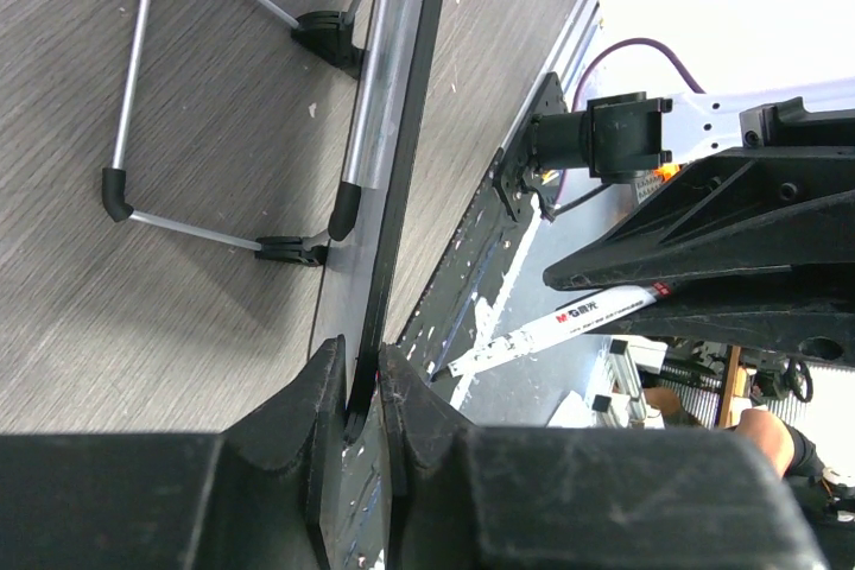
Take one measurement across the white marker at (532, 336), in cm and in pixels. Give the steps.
Physical size ~ 7.9 cm
Edges: (449, 372), (658, 284)
Size in pixels = sqrt((658 - 449)**2 + (372 - 284)**2) = 227 px
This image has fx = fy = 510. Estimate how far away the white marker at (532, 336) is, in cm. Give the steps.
Depth = focal length * physical size / size in pixels = 510 * 7.9 / 227 = 17.7 cm
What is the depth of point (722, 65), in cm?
73.4
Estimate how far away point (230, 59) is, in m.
0.303
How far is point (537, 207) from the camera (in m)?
0.625
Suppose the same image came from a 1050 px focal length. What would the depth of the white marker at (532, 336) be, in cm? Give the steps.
Depth = focal length * physical size / size in pixels = 1050 * 7.9 / 227 = 36.5 cm
